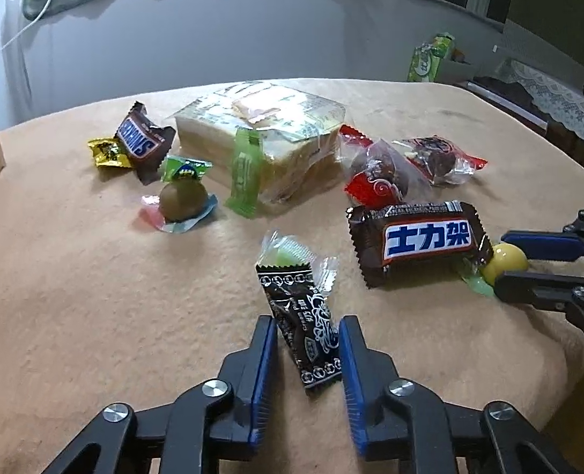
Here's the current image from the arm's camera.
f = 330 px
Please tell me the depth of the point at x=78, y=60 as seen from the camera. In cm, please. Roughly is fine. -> I'd say 54 cm.
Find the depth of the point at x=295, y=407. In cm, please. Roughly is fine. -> It's roughly 11 cm from the lens.
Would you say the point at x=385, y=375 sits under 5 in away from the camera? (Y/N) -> Y.
